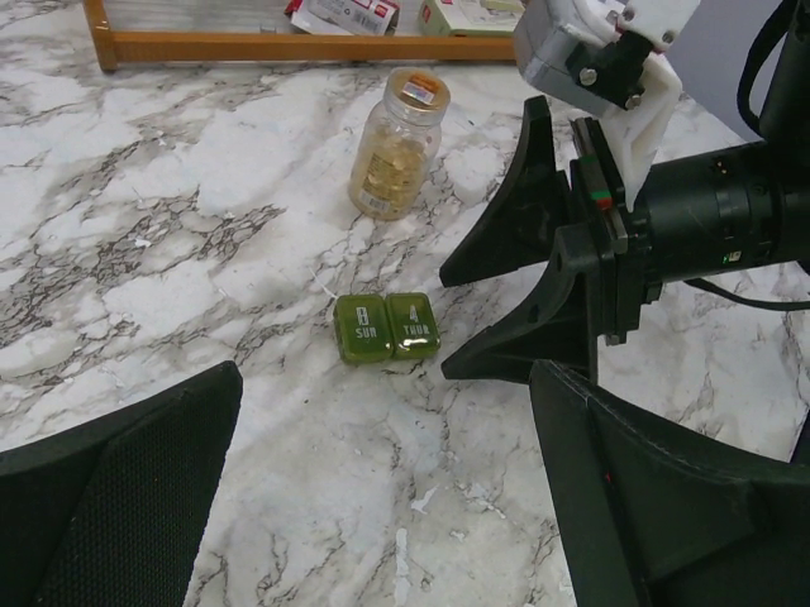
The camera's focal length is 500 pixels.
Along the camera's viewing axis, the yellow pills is 0.32 metres out.
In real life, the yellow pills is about 0.10 metres long.
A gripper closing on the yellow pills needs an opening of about 0.05 metres.
